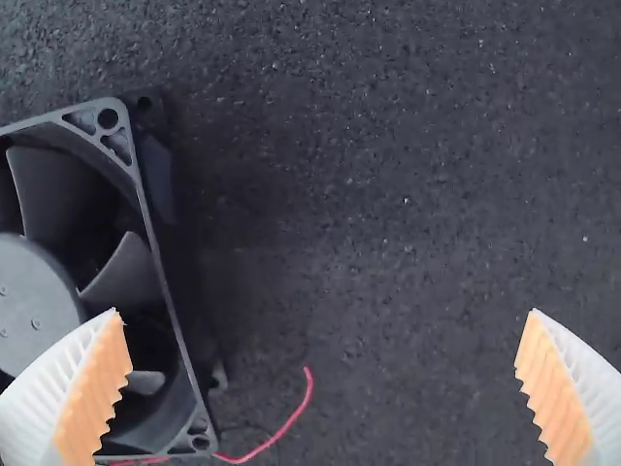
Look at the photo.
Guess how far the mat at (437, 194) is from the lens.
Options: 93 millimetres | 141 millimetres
141 millimetres
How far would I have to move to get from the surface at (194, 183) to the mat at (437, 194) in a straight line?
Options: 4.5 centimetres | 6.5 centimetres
6.5 centimetres
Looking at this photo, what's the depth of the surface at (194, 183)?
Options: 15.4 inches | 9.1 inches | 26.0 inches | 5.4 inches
5.4 inches
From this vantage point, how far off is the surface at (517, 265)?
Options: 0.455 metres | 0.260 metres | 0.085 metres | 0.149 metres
0.149 metres
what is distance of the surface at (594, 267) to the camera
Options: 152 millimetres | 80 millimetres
152 millimetres
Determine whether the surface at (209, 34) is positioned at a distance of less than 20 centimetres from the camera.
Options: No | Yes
Yes
